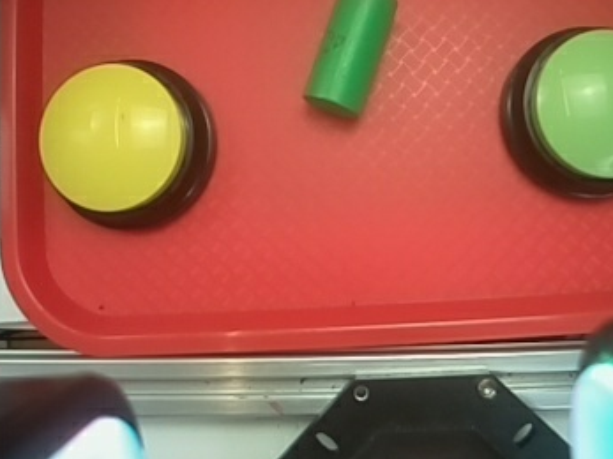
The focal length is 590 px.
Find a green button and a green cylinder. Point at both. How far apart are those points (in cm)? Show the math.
Green button: at (603, 101), depth ≈ 26.7 cm
Green cylinder: at (348, 46), depth ≈ 27.7 cm
Offset in the image plane ≈ 12.1 cm
Depth offset = 27.7 - 26.7 = 1.0 cm
Distance = sqrt(offset in the image plane^2 + depth offset^2) = sqrt(12.1^2 + 1.0^2) = 12.1 cm
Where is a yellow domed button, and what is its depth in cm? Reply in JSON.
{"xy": [113, 135], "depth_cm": 26.4}
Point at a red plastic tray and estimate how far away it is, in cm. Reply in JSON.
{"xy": [62, 286], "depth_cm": 29.1}
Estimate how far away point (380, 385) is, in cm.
27.3
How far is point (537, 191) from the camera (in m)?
0.298
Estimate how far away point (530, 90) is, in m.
0.273
